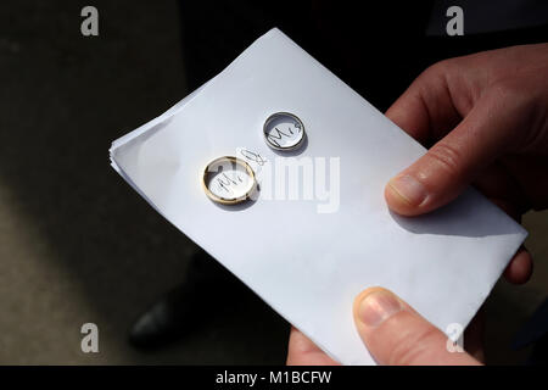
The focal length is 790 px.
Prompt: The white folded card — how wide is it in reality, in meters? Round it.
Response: The white folded card is roughly 0.10 m across.

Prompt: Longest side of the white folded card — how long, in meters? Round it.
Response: The longest side of the white folded card is approximately 0.14 m.

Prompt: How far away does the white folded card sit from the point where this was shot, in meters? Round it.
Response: The white folded card has a depth from the camera of 0.31 m.

